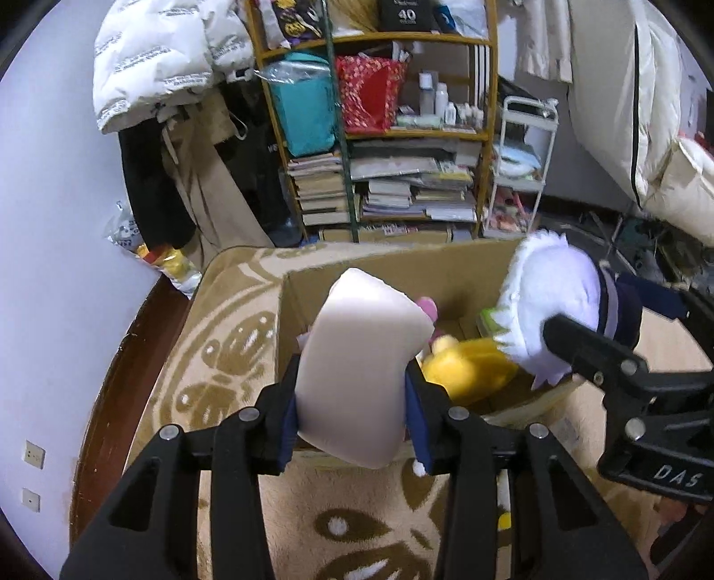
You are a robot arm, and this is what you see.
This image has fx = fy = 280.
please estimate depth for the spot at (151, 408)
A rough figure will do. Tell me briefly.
The spot at (151, 408) is at a depth of 11 in.
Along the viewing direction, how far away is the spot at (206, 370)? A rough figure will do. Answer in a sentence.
In camera coordinates, the spot at (206, 370) has a depth of 12 in.
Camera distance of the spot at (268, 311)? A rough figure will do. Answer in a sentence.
The spot at (268, 311) lies at roughly 14 in from the camera.
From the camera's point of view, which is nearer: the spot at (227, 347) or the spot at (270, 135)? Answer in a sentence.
Looking at the spot at (227, 347) and the spot at (270, 135), the camera sits closer to the spot at (227, 347).
